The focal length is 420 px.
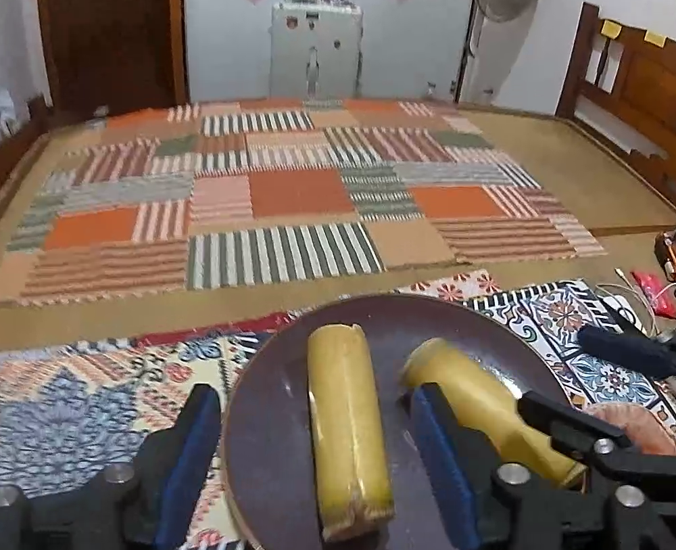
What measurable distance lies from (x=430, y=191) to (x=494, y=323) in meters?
0.60

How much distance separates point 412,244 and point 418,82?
67.16 inches

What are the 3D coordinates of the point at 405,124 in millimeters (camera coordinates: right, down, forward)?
(192, -421, 1100)

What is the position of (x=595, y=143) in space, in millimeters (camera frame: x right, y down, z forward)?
(969, -497, 1283)

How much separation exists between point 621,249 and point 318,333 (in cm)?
83.4

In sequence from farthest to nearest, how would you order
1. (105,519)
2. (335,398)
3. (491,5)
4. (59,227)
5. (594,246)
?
1. (491,5)
2. (594,246)
3. (59,227)
4. (335,398)
5. (105,519)

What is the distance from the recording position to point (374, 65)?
6.334 ft

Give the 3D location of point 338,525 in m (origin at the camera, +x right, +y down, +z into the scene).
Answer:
(0.001, 0.101, 0.146)

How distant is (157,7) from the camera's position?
1.90 metres

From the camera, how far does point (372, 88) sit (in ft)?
6.59

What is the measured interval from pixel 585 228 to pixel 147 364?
0.88 m

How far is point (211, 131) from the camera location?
3.168 ft

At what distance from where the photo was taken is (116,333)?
0.48 meters

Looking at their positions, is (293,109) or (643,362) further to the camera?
(293,109)

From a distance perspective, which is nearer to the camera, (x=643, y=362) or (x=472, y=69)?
(x=643, y=362)

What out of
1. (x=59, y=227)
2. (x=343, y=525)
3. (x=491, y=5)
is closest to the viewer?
(x=343, y=525)

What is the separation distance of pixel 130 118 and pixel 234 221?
2.164ft

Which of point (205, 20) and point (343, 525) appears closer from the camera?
point (343, 525)

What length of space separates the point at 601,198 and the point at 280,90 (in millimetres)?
1284

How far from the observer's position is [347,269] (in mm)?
612

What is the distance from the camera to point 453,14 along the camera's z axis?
71.14 inches

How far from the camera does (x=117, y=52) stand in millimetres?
1994

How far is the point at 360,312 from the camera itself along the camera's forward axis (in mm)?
261
